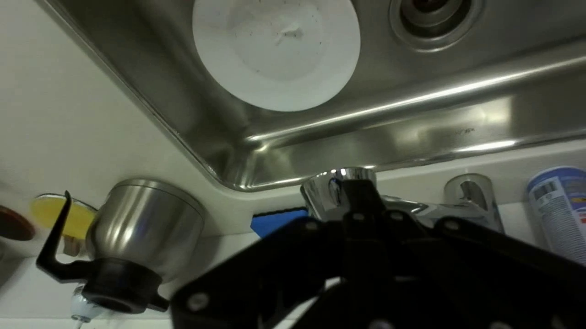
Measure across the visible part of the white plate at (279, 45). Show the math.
Physical span ≈ 23.0 cm
Edges: (198, 55), (358, 55)
Span in pixels = 358 - 198 = 160 px
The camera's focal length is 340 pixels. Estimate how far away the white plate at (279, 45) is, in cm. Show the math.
Depth = focal length * physical span / span in pixels = 340 * 23.0 / 160 = 48.9 cm
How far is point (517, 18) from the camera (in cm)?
41.5
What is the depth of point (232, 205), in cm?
56.8
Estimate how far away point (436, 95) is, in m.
0.494
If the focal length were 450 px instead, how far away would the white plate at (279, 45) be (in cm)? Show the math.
Depth = focal length * physical span / span in pixels = 450 * 23.0 / 160 = 64.7 cm
